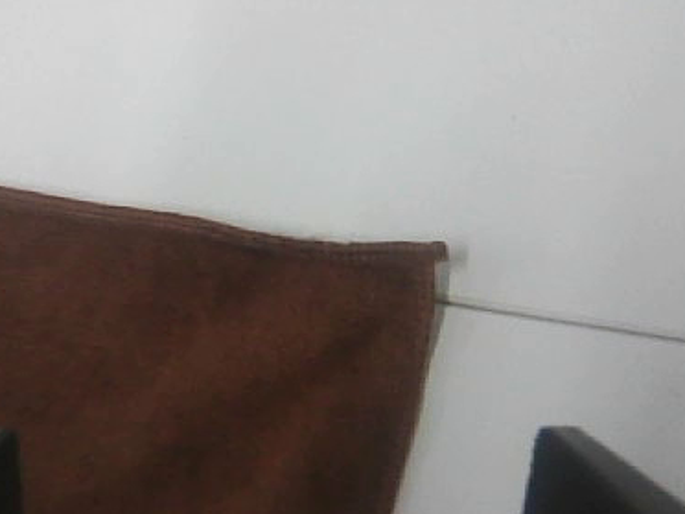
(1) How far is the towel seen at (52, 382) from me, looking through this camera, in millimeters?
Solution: Approximately 234 mm
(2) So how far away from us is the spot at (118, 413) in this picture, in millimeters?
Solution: Approximately 227 mm
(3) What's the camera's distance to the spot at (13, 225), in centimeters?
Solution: Approximately 25.1 cm
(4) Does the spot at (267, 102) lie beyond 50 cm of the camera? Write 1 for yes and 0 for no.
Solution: 0
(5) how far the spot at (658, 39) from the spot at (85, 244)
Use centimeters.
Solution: Approximately 15.5 cm
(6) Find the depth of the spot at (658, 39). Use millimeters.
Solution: Approximately 235 mm
